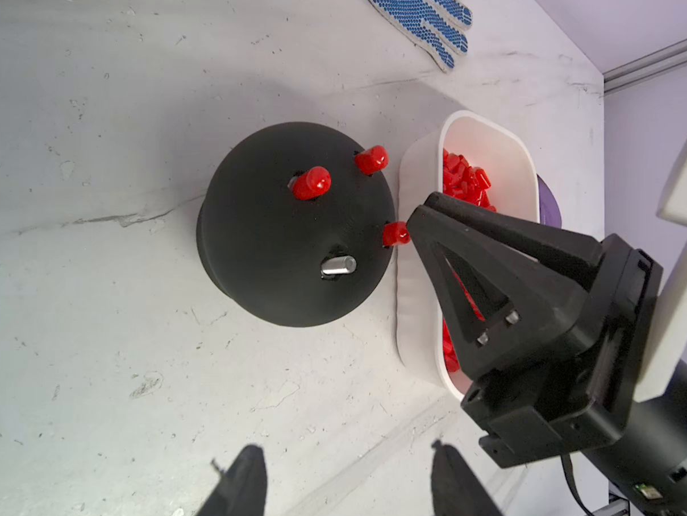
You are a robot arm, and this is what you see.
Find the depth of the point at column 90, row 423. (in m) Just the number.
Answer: 0.228
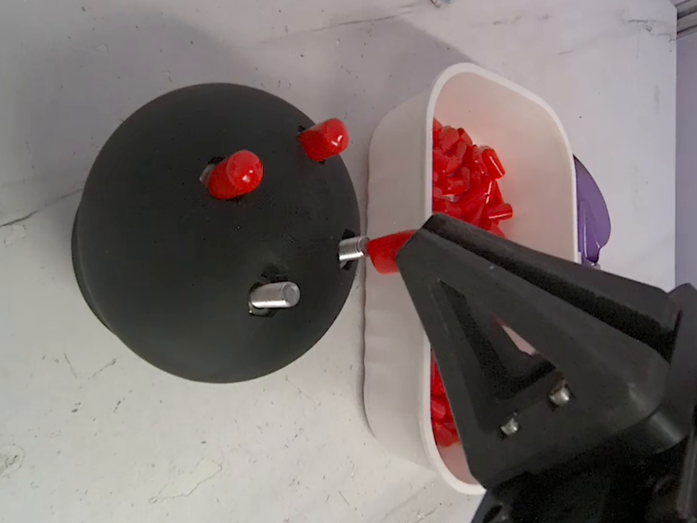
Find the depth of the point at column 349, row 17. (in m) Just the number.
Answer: 0.383
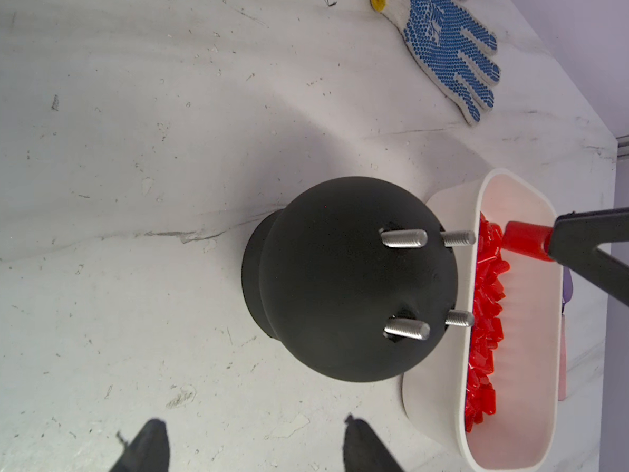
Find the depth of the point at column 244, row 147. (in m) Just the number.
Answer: 0.258
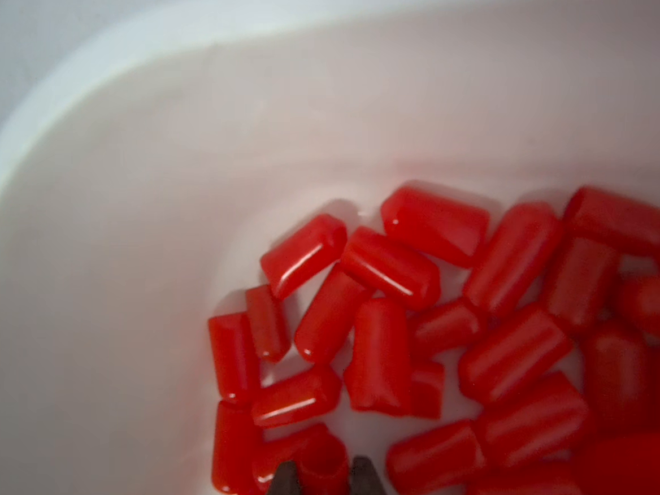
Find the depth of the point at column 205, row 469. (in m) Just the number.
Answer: 0.107
